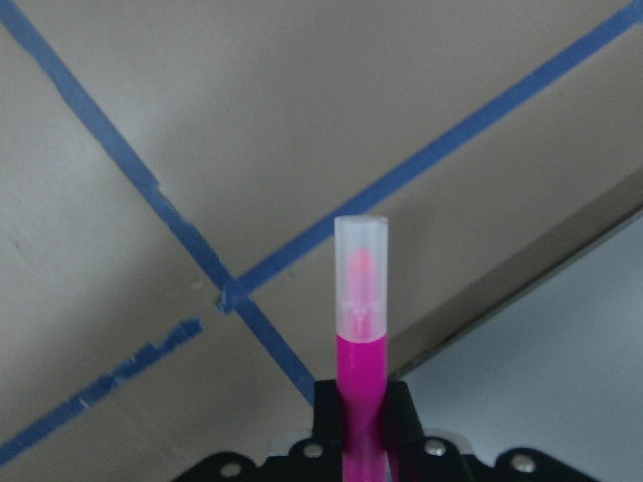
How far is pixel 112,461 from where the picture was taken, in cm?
23.4
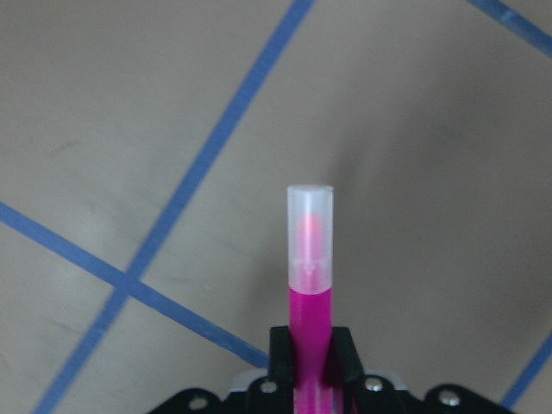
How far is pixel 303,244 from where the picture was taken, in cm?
14.0
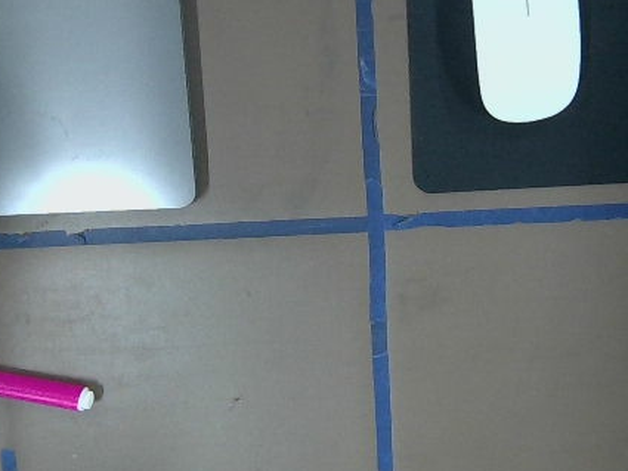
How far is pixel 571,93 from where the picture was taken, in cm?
38.3
